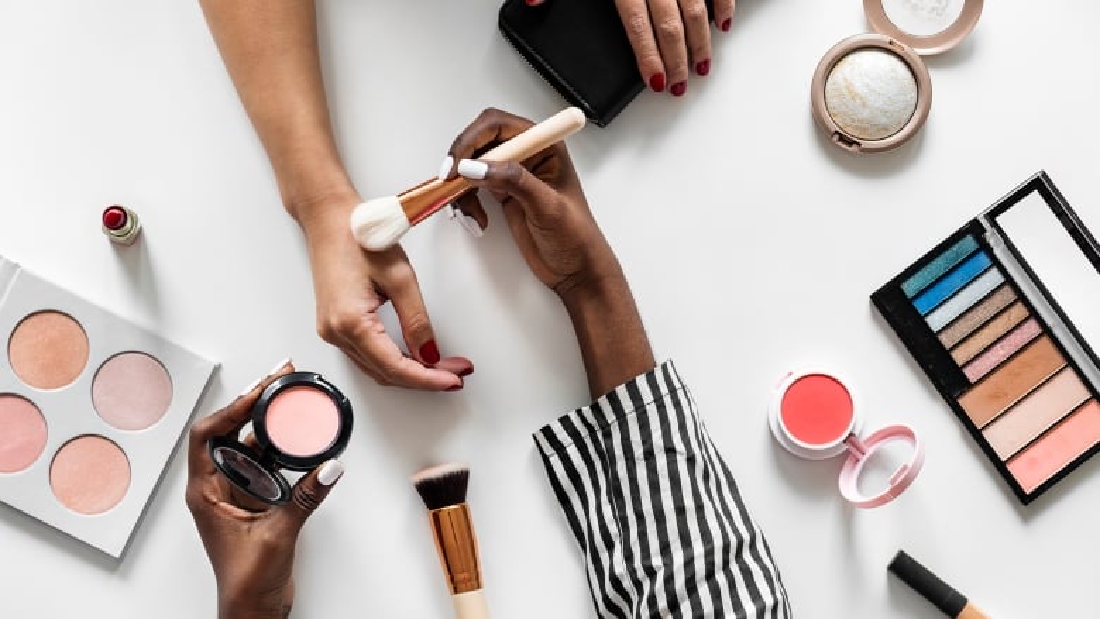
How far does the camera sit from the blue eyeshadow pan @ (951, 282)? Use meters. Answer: Around 1.09 meters.
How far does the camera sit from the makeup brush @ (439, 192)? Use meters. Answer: Around 1.02 meters.
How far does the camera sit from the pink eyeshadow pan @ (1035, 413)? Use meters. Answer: Around 1.10 meters.
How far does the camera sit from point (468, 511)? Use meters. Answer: Around 1.09 meters.
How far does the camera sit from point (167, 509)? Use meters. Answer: Around 1.09 meters.
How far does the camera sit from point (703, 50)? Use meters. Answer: Around 1.09 meters.
